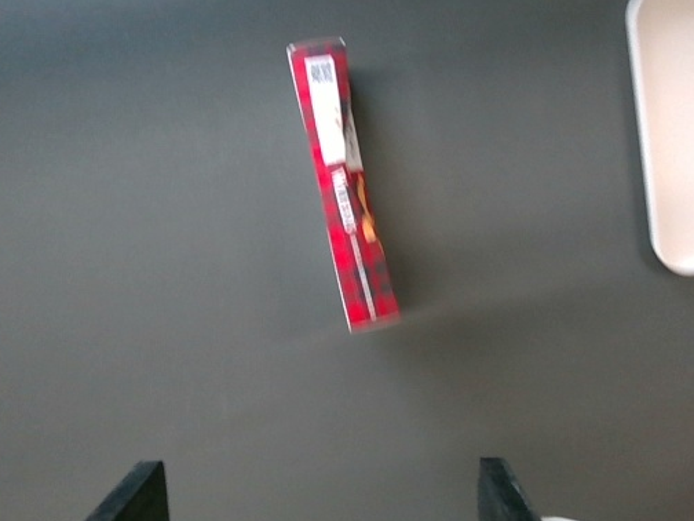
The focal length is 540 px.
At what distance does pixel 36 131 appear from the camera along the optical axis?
49.7 cm

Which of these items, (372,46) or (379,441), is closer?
(372,46)

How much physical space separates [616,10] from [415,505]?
513 mm

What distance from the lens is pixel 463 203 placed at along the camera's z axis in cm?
50.4

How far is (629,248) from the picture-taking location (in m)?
0.509

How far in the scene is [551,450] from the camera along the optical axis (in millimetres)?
539

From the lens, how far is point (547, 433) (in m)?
0.536

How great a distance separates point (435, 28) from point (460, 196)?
150 mm

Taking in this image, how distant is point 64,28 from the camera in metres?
0.484

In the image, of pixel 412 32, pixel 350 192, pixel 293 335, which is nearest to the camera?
pixel 350 192

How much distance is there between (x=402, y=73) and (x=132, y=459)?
1.521 ft

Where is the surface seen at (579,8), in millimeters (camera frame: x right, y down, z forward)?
(206, -222, 480)

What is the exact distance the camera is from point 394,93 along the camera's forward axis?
49.1cm

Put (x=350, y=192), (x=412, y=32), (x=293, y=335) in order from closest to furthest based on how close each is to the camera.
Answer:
(x=350, y=192)
(x=412, y=32)
(x=293, y=335)

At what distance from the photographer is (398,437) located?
53.7 centimetres

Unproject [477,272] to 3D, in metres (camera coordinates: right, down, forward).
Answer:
(0.126, 0.012, 0.513)

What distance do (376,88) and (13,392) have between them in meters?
0.463

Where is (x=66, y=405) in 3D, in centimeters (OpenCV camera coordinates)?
(-28.2, 14.7, 53.4)

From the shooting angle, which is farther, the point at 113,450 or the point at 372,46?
the point at 113,450

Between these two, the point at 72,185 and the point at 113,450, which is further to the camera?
the point at 113,450

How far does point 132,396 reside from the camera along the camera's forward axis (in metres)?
0.532

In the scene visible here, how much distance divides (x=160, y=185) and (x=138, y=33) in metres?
0.132

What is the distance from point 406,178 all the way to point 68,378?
0.387m
